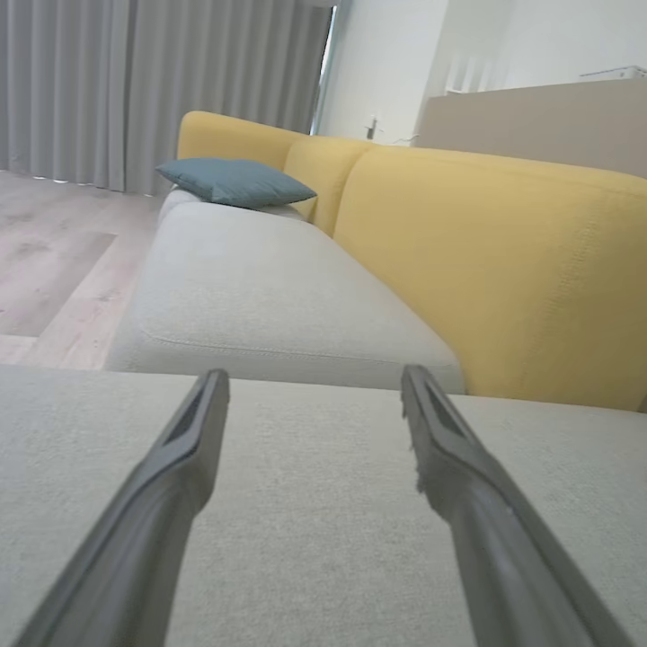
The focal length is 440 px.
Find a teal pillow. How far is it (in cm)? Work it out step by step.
Pixel: (238, 182)
Endpoints: (156, 169), (315, 195)
Size in pixels = √((315 - 156)² + (195 - 169)²) = 161 px
Actual size ≈ 65.2 cm
Distance from the camera = focal length × actual size / size in pixels = 440 × 65.2 / 161 = 178.2 cm
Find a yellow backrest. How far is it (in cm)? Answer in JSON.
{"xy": [542, 257], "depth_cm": 66.2}
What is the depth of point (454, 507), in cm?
7.7
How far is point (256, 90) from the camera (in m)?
3.328
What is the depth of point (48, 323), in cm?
123.3
